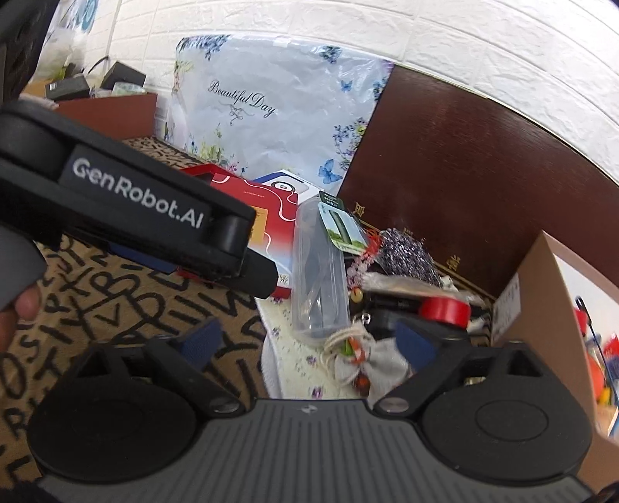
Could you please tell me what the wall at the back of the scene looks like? White with a brick-like texture
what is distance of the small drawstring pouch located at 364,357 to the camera The depth is 18.1 centimetres.
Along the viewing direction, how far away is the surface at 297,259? Around 25.1 centimetres.
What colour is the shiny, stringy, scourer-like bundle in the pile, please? Silvery grey
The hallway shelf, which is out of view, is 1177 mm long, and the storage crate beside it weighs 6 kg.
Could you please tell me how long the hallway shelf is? The hallway shelf is 1177 mm long.
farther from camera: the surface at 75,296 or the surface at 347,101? Farther: the surface at 347,101
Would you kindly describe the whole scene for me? A black gripper labelled GenRobot.AI reaches towards a cluttered pile of household items, including a clear plastic container, a red and white package and a small cloth bundle tied with string. Behind them are a floral bag reading "Beautiful Day" and a dark brown panel leaning against a white brick-textured wall. An open cardboard box holding colourful items stands on the right.
